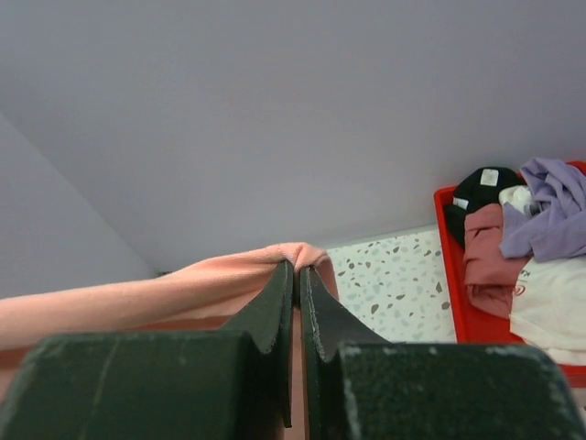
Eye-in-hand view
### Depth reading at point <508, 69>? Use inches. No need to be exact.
From the lens, point <508, 69> is about 24 in away.

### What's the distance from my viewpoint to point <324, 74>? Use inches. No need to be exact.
The range from the camera to point <324, 74> is 26 in.

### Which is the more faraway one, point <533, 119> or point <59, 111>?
Comparing point <59, 111> and point <533, 119>, the more distant object is point <59, 111>.

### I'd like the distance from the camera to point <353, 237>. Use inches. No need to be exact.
Point <353, 237> lies at roughly 37 in from the camera.

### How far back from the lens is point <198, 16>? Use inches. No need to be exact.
The estimated depth of point <198, 16> from the camera is 25 in.

